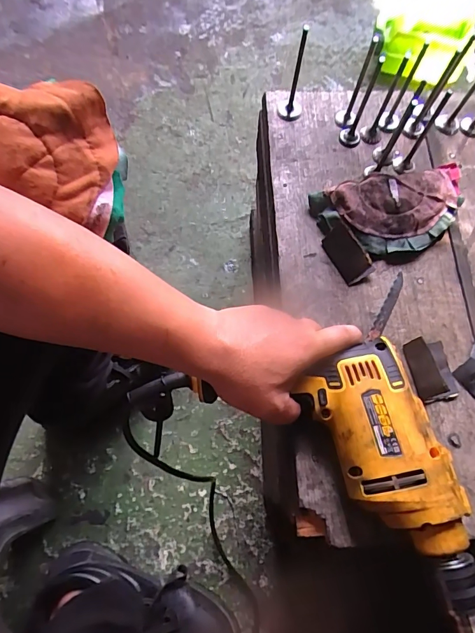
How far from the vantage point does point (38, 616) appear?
47.5 centimetres

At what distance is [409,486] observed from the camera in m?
0.317

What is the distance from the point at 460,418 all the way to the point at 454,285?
0.476 ft

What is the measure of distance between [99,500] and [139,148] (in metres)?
0.659

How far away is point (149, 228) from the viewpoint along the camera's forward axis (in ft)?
2.561

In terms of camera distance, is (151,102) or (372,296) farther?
(151,102)

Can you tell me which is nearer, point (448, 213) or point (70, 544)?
point (448, 213)

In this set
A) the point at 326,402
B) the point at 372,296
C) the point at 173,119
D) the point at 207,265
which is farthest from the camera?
the point at 173,119

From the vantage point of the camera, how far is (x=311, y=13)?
972 millimetres

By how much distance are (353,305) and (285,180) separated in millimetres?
169

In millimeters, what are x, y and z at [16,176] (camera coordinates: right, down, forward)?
(-151, -96, 277)

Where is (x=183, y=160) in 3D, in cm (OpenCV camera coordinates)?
(-11.1, -32.2, 83.4)

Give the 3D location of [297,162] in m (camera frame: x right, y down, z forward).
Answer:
(0.072, -0.186, 0.487)

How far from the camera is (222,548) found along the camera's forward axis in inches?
24.33

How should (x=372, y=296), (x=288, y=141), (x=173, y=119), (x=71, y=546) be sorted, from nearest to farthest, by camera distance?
(x=372, y=296)
(x=288, y=141)
(x=71, y=546)
(x=173, y=119)

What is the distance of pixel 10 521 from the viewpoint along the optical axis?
0.519m

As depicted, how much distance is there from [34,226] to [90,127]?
0.337ft

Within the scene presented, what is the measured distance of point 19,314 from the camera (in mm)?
252

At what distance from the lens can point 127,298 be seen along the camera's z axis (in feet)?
0.897

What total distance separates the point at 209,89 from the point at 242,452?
749 mm

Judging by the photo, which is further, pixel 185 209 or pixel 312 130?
pixel 185 209

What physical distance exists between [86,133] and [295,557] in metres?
0.632

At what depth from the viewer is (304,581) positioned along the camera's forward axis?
1.992ft
